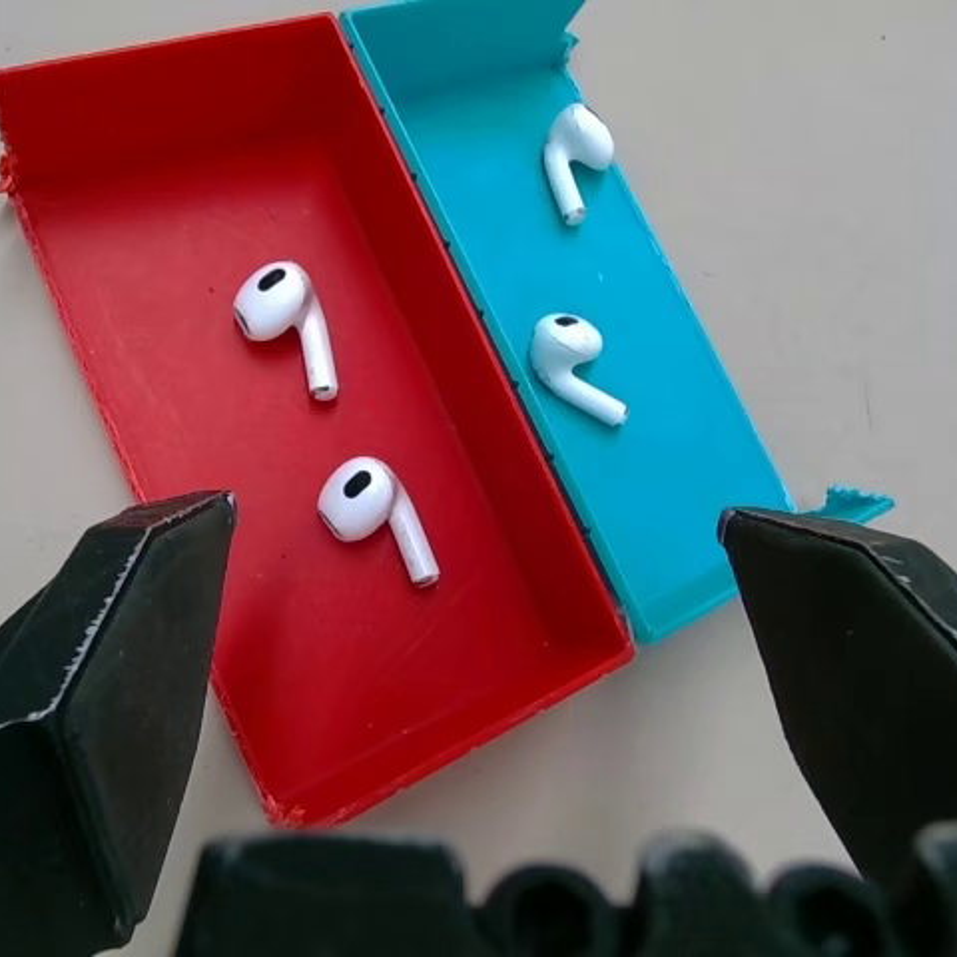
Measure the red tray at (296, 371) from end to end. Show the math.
Physical span ≈ 14.5 cm
Edge pixels: (156, 44), (461, 753)
Apparent span = √((461 − 156)² + (753 − 44)²) = 772 px
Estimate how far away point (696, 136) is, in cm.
22.6
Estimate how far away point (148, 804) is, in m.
0.07
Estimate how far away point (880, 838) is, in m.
0.07
